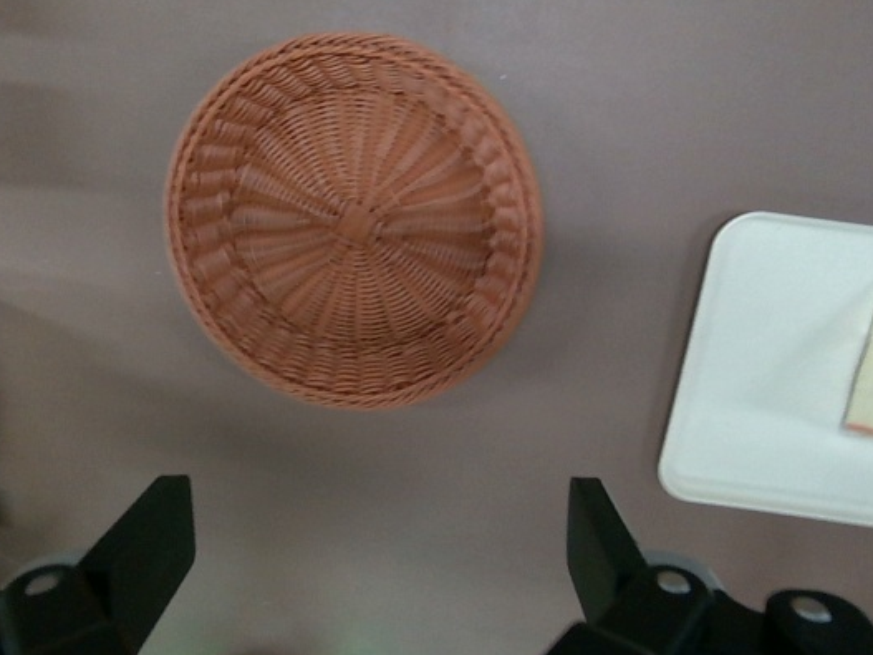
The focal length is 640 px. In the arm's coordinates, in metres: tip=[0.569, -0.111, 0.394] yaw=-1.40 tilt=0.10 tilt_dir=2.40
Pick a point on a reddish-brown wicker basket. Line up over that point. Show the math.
Reddish-brown wicker basket: pixel (356, 218)
Where the gripper would land: (453, 239)
Offset right in the image ~ -0.080 m
Offset up in the image ~ 0.018 m
Image right, in the arm's axes = (cos(yaw), sin(yaw)) = (cos(-1.40), sin(-1.40)) = (0.170, -0.985)
Image up, in the arm's axes = (-sin(yaw), cos(yaw)) = (0.985, 0.170)
Move = offset right * image right + offset up * image up = -0.080 * (0.170, -0.985) + 0.018 * (0.985, 0.170) = (0.004, 0.082) m
Target = tip + move = (0.569, -0.111) + (0.004, 0.082) = (0.573, -0.029) m
Length of the move = sqrt(0.004**2 + 0.082**2) = 0.082 m
Already lined up (within 0.02 m)? 0.082 >= 0.02, so no
